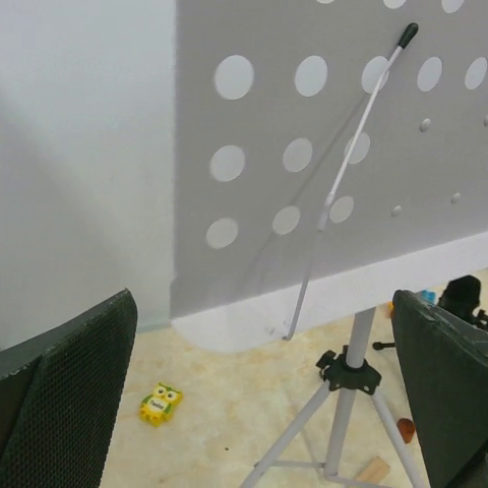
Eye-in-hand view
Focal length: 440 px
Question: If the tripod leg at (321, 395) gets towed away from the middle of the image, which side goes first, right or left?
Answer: Right

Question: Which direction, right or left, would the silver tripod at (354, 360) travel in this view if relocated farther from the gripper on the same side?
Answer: Right

